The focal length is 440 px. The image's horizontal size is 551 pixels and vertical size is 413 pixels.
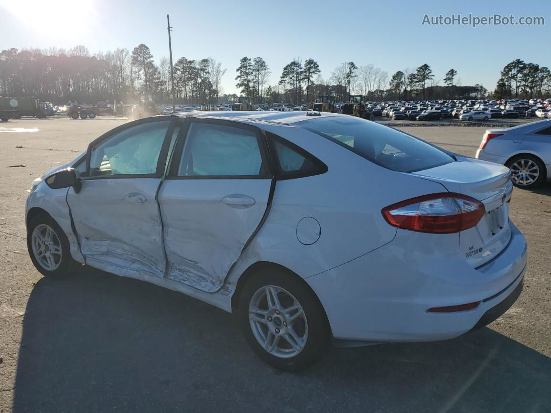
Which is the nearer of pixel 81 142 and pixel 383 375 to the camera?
pixel 383 375

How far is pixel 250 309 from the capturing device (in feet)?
9.38

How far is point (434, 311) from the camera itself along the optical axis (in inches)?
89.7

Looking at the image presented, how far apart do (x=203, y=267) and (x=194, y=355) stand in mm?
605

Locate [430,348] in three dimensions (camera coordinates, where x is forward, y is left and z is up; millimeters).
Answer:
(3090, -1095, -1004)

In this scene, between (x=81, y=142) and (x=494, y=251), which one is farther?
(x=81, y=142)

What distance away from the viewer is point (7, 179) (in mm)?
9957

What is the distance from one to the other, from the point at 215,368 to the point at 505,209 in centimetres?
219

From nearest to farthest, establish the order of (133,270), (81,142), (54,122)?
1. (133,270)
2. (81,142)
3. (54,122)

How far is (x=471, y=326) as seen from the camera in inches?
93.1

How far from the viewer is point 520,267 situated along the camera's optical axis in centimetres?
275

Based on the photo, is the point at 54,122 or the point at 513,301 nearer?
the point at 513,301

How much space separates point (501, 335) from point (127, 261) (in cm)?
298

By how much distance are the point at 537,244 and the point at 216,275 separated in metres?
4.26

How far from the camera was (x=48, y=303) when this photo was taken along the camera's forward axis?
381 cm

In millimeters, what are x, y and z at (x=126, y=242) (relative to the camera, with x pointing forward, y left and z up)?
(3578, 1224, -299)

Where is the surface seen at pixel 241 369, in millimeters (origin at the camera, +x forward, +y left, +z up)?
(2847, 223, -1070)

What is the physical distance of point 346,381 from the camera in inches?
107

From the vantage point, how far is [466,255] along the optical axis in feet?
7.75

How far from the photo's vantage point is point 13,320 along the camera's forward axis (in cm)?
351

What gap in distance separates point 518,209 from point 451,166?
16.3 ft

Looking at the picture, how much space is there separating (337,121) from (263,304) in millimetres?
1467

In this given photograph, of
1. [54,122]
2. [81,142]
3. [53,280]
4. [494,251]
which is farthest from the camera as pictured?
[54,122]
